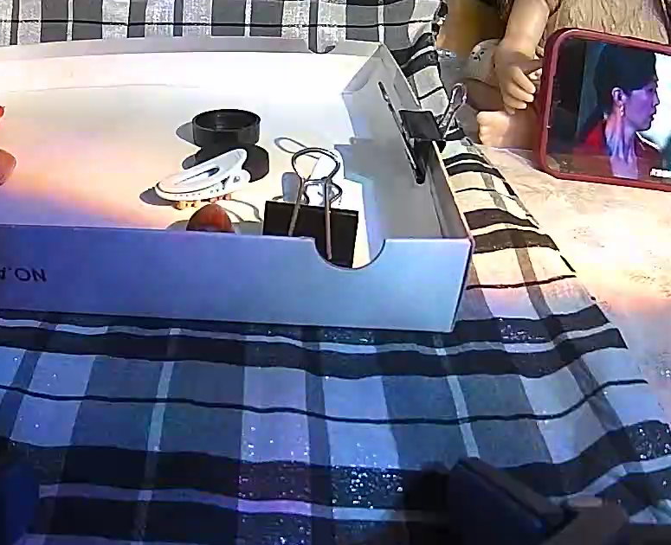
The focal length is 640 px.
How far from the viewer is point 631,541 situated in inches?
2.93

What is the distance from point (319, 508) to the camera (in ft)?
0.48

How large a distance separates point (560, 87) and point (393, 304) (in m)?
0.18

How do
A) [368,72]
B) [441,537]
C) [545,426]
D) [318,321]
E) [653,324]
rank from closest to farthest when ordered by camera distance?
[441,537] → [545,426] → [318,321] → [653,324] → [368,72]

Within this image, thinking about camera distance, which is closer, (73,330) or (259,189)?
(73,330)

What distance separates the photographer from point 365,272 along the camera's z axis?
0.19 metres

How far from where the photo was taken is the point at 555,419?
171mm

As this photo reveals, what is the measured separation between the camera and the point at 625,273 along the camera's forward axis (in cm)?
24.8

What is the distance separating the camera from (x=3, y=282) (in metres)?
0.18

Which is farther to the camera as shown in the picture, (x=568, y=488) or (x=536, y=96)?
(x=536, y=96)

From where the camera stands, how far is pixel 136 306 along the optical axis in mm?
191

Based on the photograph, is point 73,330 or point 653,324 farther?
point 653,324

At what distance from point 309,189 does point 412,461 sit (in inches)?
4.82

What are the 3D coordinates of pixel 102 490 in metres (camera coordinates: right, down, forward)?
(-0.055, 0.052, 0.140)

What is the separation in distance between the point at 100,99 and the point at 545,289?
266 millimetres

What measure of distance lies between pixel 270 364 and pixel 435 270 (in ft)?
0.18

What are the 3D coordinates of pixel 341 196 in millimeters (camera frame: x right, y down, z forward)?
(3, -30, 253)

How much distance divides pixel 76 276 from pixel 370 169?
0.485 feet

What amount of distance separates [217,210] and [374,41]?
8.15 inches

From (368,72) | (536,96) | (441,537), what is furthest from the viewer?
(368,72)

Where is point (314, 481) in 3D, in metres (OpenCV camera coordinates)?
(-0.004, 0.051, 0.153)

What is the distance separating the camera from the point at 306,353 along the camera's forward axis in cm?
19.0

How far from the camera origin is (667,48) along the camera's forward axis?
0.30 metres
